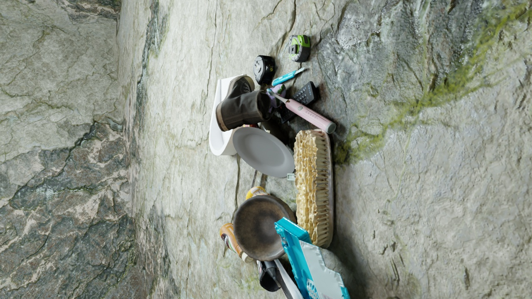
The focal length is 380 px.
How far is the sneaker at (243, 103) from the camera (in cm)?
99.9
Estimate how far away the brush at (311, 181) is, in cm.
84.6
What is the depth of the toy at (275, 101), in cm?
99.3
